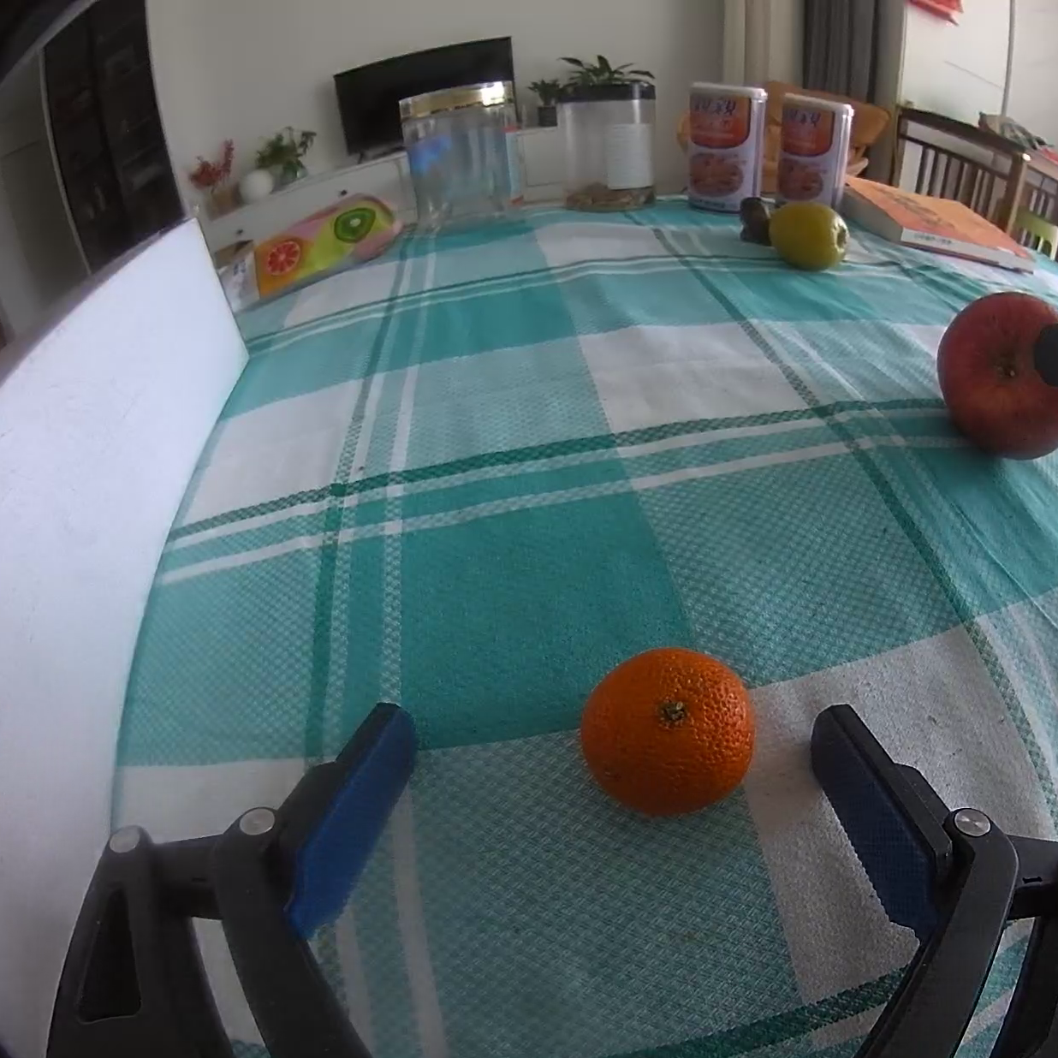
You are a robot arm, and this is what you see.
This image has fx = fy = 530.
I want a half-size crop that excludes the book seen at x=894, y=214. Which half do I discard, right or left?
Right
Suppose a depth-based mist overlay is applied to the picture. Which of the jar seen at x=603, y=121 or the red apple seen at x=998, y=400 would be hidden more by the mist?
The jar
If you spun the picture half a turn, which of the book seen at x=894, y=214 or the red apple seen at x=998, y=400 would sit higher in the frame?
The red apple
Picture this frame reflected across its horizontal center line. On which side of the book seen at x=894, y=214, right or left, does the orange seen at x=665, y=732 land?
Left
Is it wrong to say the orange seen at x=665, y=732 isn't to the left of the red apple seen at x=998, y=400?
Yes
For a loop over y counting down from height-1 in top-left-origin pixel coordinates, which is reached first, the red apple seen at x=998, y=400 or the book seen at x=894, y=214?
The red apple
